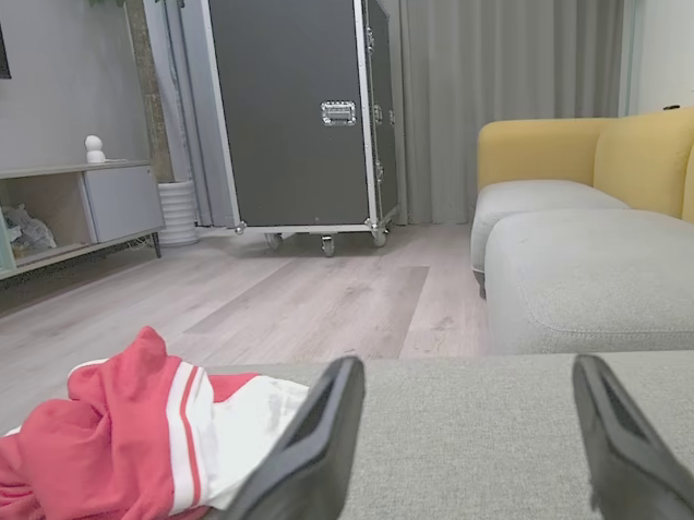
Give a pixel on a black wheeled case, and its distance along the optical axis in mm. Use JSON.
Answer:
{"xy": [301, 98], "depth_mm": 2692}

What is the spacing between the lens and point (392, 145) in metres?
3.373

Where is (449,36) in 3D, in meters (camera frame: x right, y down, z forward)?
(0.662, -1.429, 3.552)

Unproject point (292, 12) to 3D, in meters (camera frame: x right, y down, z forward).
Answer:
(-0.219, -1.093, 2.620)

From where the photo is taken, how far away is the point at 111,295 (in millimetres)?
2341

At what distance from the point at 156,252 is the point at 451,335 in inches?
78.97

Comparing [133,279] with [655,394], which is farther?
[133,279]

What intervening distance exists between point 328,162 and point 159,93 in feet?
4.784

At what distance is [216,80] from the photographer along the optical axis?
2.742 meters

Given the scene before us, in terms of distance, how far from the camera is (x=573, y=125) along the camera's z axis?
8.928 feet

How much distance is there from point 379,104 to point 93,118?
58.57 inches

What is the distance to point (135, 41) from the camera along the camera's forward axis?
10.745 feet

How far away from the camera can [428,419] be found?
0.367 m

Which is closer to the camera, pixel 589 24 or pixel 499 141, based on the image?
pixel 499 141

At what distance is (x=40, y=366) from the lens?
64.99 inches

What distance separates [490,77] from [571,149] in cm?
106.5

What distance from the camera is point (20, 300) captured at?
7.862 feet

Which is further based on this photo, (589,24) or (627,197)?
(589,24)
